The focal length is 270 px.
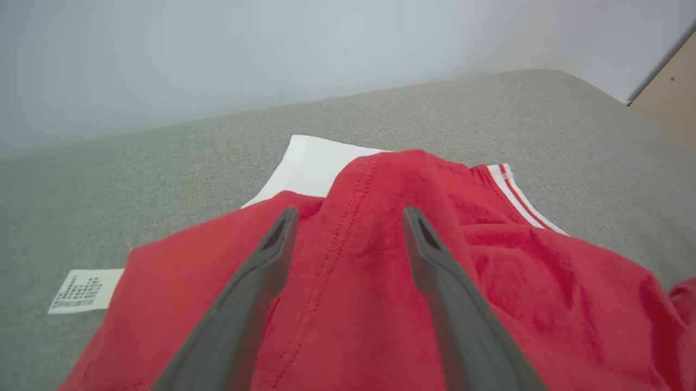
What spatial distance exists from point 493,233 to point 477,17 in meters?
0.501

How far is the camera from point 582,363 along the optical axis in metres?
0.135

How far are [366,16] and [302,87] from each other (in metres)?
0.154

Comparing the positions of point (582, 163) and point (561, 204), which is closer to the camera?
point (561, 204)

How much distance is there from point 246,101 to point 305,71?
0.366 feet

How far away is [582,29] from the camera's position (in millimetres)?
622

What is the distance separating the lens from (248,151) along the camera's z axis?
0.254 meters

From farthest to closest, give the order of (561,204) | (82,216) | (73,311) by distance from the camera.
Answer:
1. (561,204)
2. (82,216)
3. (73,311)

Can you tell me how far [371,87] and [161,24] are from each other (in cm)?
34.5

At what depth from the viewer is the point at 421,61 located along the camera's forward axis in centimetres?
52.1

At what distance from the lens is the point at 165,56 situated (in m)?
0.357

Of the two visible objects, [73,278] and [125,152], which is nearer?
[73,278]

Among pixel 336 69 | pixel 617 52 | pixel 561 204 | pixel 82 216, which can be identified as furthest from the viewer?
pixel 617 52

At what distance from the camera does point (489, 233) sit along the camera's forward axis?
0.177 metres

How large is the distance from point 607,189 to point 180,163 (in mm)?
410

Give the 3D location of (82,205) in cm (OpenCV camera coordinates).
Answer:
(-20.8, 1.5, 20.2)

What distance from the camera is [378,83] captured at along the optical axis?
522 mm

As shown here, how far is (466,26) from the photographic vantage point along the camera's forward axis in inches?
19.72

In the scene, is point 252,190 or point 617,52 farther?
point 617,52

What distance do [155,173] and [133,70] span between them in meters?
0.230

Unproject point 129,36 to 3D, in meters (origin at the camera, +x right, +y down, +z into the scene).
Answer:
(-0.275, -0.193, 0.325)

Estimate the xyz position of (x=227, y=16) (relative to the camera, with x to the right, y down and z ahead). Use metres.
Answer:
(-0.159, -0.231, 0.352)

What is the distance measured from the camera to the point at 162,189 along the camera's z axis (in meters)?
0.215
